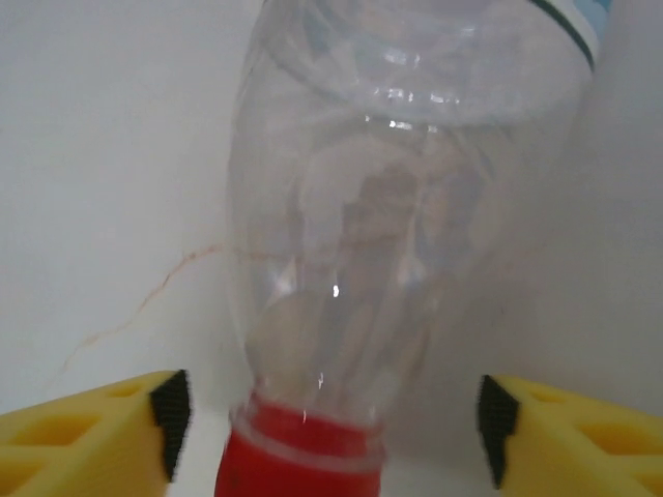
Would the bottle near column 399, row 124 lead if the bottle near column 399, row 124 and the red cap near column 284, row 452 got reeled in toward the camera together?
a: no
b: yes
a

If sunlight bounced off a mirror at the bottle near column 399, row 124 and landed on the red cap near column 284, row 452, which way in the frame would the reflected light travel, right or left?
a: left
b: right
a

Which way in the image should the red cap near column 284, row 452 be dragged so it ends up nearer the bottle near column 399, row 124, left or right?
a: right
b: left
a

